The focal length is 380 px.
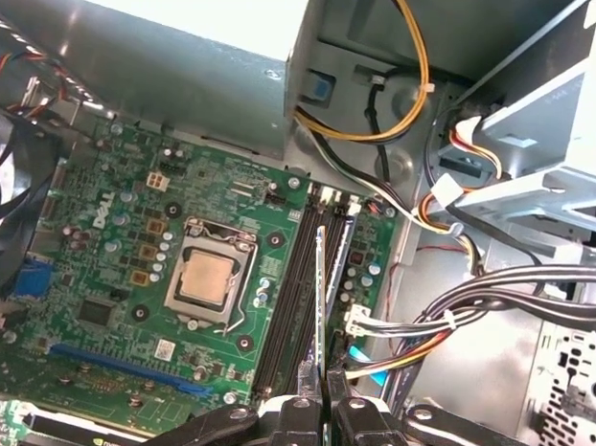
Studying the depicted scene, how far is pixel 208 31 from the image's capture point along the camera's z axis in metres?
0.134

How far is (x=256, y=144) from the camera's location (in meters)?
0.261

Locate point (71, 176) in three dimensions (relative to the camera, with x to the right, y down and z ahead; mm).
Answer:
(-160, -33, 267)

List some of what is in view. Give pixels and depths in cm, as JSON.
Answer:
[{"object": "metal drive cage", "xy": [530, 120], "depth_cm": 19.9}, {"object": "CPU socket", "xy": [206, 279], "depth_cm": 26.1}, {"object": "black slot rails", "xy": [292, 292], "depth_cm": 26.5}]

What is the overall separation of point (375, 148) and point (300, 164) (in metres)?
0.059

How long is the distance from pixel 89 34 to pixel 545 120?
8.69 inches

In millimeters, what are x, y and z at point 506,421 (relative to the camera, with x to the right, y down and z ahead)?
(165, 157, 294)

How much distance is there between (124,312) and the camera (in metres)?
0.262

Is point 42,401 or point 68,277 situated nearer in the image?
point 42,401

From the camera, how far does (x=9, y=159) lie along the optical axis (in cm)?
19.2

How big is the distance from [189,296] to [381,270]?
0.137 meters

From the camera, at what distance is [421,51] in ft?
0.705

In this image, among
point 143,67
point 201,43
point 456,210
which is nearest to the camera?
point 201,43

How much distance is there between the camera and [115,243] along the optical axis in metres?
0.261

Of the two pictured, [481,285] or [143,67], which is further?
[481,285]

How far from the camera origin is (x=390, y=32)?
0.261 meters

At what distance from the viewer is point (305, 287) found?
0.870 ft

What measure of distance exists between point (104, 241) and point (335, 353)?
0.176 m
